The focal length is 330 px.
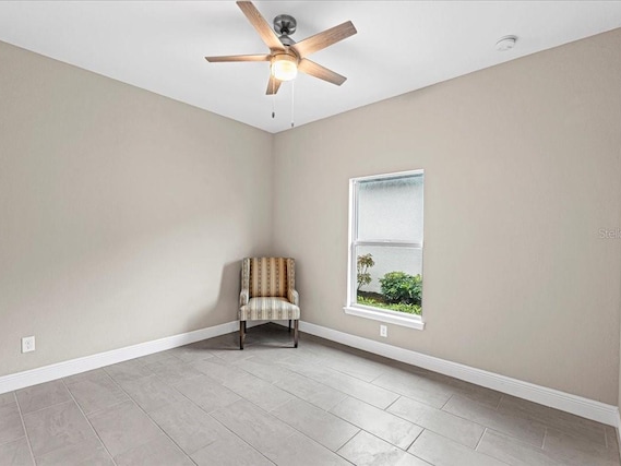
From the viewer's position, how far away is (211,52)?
2616 millimetres

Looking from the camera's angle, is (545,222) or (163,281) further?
(163,281)

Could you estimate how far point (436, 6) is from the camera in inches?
81.0

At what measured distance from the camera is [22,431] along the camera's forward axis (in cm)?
204

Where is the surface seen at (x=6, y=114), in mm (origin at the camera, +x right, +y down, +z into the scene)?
(-2360, -921, 2477)

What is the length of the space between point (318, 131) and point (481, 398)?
3221 millimetres

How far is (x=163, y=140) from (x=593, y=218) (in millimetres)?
3823

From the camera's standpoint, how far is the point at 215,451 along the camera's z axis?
6.30 feet

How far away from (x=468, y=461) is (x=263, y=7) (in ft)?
9.92

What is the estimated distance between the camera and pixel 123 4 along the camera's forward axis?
206 centimetres

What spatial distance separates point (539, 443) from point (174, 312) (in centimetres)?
331

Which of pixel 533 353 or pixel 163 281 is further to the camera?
pixel 163 281

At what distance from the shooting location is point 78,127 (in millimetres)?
2843

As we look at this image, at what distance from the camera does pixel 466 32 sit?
2305mm

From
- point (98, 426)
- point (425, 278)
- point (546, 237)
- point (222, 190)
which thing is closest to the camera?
point (98, 426)

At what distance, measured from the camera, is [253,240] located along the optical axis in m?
4.40

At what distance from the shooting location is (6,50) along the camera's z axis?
2.47m

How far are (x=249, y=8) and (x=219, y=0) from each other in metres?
0.43

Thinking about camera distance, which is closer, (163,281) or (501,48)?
(501,48)

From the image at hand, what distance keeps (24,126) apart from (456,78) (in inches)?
144

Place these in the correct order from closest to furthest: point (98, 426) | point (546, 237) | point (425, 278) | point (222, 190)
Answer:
point (98, 426) < point (546, 237) < point (425, 278) < point (222, 190)

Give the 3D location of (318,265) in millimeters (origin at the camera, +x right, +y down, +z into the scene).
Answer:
(94, 411, 4084)

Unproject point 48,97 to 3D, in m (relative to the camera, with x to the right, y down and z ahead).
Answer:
(-2.19, -1.13, 2.68)
